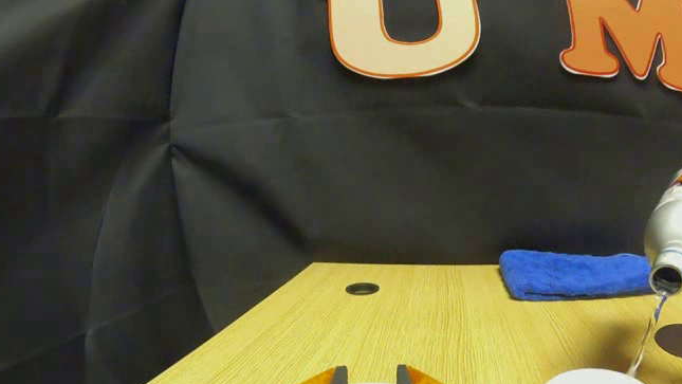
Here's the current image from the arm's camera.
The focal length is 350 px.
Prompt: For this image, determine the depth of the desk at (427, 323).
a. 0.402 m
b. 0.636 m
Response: a

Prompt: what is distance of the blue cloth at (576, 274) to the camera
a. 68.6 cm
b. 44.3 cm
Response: b

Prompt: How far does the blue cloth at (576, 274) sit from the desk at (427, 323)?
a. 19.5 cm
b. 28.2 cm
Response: b

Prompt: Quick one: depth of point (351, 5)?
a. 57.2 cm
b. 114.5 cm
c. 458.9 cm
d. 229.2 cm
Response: a

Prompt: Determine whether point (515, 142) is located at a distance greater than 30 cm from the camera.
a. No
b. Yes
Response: b

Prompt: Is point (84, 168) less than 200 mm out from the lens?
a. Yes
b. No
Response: b

